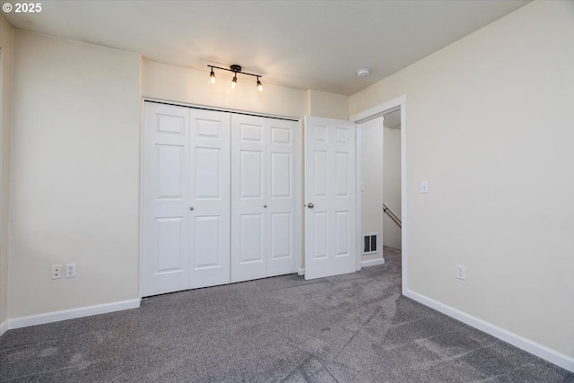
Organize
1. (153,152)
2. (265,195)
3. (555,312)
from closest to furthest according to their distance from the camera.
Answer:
(555,312) < (153,152) < (265,195)

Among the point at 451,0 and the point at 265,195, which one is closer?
the point at 451,0

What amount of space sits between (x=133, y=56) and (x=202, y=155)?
1137 millimetres

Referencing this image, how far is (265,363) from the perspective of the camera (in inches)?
65.8

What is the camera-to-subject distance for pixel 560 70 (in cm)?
170

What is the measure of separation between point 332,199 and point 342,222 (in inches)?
13.8

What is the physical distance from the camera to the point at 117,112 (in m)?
2.47

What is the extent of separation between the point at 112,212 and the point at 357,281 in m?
2.79

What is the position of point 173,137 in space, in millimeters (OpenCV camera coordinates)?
(-1249, -593, 2857)

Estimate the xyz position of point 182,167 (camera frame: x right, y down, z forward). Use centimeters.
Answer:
(-116, -27, 289)

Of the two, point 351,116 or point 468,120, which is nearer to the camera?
point 468,120

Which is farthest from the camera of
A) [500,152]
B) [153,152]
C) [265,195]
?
[265,195]

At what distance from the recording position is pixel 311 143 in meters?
3.34

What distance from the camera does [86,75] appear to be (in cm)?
237

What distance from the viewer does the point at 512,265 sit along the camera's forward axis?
1.93 m

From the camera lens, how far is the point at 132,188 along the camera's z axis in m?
2.51

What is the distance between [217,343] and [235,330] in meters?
0.20

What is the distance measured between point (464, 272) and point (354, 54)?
2240 millimetres

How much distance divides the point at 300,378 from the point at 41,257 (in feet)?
7.66

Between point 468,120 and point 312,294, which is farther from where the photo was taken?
point 312,294

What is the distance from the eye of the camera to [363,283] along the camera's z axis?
3.13 metres

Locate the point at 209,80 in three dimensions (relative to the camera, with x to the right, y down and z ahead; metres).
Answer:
(-0.89, -1.27, 2.96)

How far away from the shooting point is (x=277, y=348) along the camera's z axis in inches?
72.3
